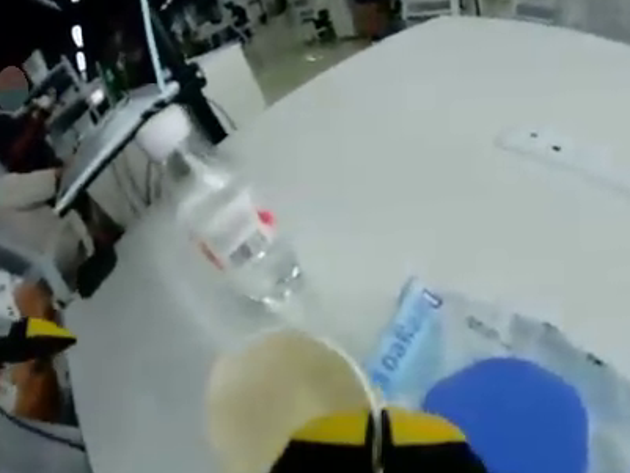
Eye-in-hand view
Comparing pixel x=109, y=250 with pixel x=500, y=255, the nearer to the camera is pixel x=500, y=255.
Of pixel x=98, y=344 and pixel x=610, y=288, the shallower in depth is pixel x=610, y=288.
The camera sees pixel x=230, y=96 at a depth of 1.786 m.
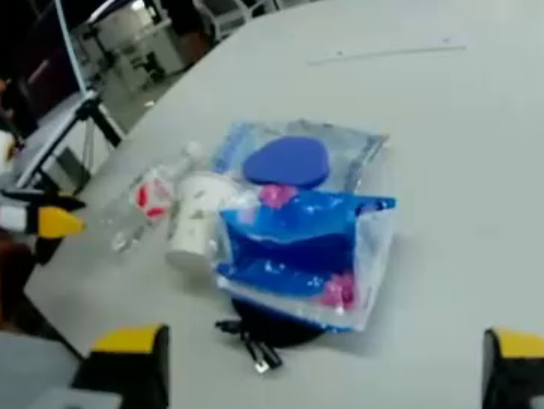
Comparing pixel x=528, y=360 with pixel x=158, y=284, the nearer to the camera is pixel x=528, y=360.
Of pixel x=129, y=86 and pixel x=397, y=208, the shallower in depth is pixel x=397, y=208.
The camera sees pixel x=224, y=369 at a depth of 0.226 m.
